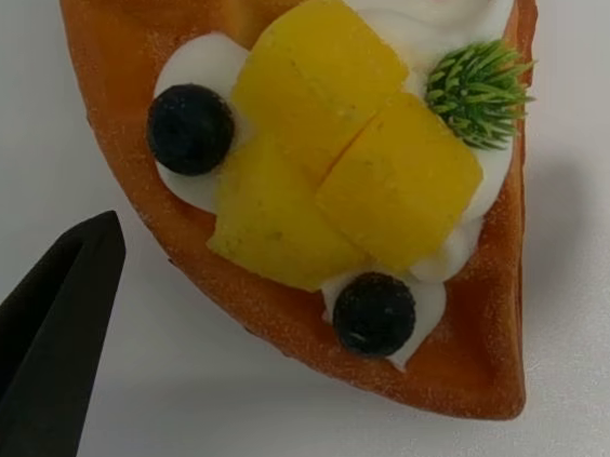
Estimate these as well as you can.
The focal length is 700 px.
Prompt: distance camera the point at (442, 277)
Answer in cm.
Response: That's 11.0 cm.

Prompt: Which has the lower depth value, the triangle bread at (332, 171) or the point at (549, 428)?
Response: It's the triangle bread at (332, 171).

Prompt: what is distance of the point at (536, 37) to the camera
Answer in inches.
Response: It's 6.0 in away.

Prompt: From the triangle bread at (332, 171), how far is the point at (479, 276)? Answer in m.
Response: It comes to 0.037 m.

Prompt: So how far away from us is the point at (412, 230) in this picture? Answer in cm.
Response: 9.8 cm from the camera.

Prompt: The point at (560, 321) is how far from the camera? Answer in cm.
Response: Somewhere near 15.2 cm.

